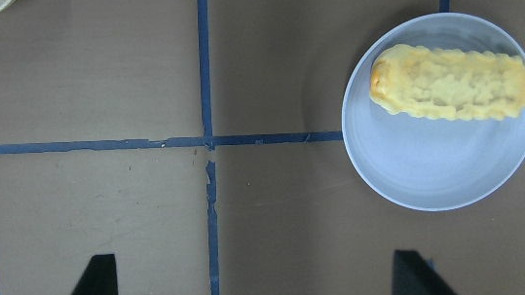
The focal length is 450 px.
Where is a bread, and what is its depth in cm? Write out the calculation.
Pixel: (437, 84)
Edge pixels: (445, 118), (451, 49)
Apparent size = sqrt((451 - 445)^2 + (118 - 49)^2) = 69 px
Physical size ≈ 6.5 cm
Depth = focal length * physical size / apparent size = 450 * 6.5 / 69 = 42.4 cm
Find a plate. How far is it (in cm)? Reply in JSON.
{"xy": [429, 165], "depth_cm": 47.8}
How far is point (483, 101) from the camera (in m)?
0.42
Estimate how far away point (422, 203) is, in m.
0.47
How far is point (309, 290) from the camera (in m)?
0.50
